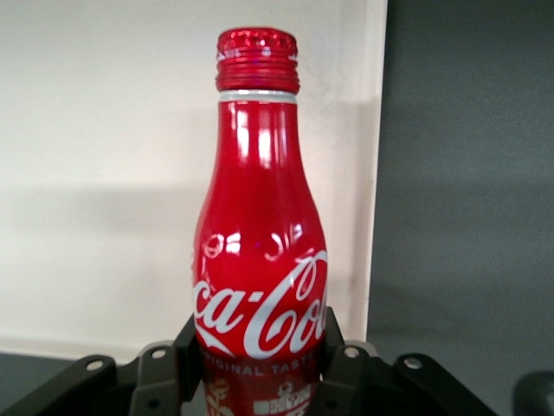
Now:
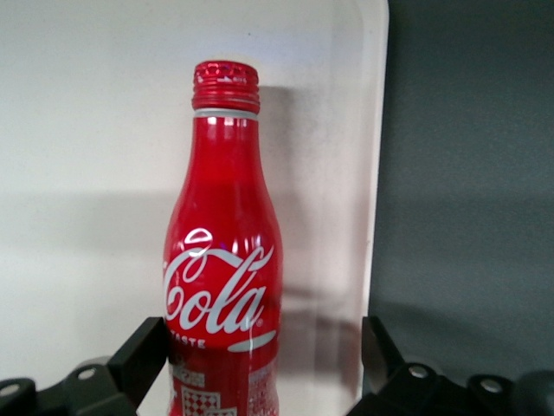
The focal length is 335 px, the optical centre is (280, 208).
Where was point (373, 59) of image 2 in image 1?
[375, 31]
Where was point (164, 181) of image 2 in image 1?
[200, 140]
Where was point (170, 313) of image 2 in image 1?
moved
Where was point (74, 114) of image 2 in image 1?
[120, 85]
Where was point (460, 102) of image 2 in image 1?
[448, 66]
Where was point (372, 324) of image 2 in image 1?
on the gripper
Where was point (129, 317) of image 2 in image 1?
[172, 257]
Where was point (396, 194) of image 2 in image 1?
[395, 145]
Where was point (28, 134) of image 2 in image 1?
[80, 103]
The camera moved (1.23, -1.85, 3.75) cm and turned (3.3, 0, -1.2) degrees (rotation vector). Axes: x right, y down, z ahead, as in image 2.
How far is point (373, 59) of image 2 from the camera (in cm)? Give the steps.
Match in image 1: (375, 31)
Lens distortion: small
Without the rotation = (375, 31) rotated by (-3.3, 0, 1.2) degrees = (376, 57)
Shift in x = 376 - 373 = 3 px, too small to triangulate
Depth by eye ~ 16.7 cm
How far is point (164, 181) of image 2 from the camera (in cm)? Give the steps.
Match in image 1: (200, 140)
Lens distortion: small
Without the rotation = (200, 140) rotated by (-3.3, 0, 1.2) degrees = (202, 158)
Shift in x = 202 - 164 = 38 px
Pixels from centre = 202 - 280 = -78 px
Depth = (focal length * move right - pixels from centre * move ahead) / shift = (335 * 1.23 - (-78) * 3.75) / 38 = (412.05 - (-292.5)) / 38 = 704.55 / 38 = 18.5 cm
